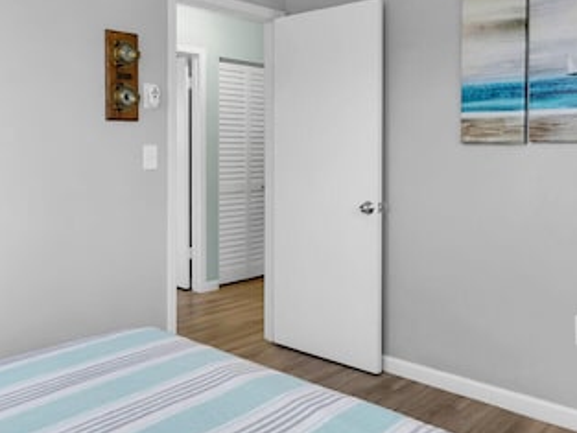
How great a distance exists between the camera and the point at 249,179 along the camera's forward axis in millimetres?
5396

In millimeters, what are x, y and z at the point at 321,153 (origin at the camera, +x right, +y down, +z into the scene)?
(193, -371, 3412)

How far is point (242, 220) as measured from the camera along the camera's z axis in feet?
17.7

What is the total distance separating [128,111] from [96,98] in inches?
6.6

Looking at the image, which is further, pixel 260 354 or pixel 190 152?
pixel 190 152

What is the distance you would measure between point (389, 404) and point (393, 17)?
2.01 m

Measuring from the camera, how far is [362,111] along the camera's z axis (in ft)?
10.5

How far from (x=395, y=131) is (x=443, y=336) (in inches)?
43.5

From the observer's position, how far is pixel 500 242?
113 inches

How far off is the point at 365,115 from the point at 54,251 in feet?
5.58

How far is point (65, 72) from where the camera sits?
2.64 m

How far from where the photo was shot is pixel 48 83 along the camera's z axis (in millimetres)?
2591

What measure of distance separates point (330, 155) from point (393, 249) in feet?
2.07

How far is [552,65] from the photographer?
2.56 meters

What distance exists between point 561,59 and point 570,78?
93 millimetres

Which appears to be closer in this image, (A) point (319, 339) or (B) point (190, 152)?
(A) point (319, 339)

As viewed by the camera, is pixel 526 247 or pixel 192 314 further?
pixel 192 314

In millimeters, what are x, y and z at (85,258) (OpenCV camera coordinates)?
(-946, 188, 2812)

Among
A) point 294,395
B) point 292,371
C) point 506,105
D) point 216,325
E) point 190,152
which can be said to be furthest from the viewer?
point 190,152

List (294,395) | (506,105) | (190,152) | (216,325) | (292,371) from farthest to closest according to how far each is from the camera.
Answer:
(190,152)
(216,325)
(292,371)
(506,105)
(294,395)

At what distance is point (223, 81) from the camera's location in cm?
508

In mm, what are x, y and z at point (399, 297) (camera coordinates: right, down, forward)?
(610, 435, 3326)

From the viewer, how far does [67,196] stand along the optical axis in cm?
271
